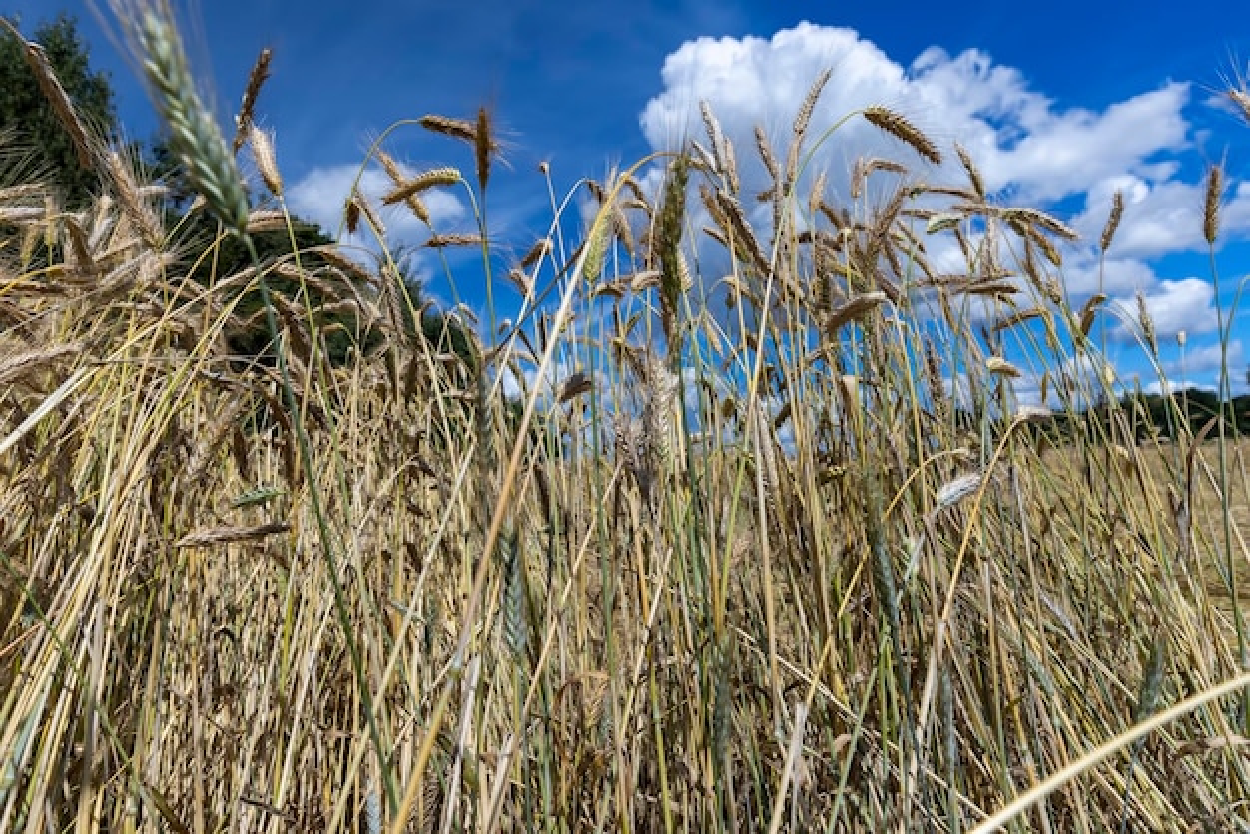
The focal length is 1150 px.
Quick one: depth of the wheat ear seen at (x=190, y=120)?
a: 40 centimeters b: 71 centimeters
a

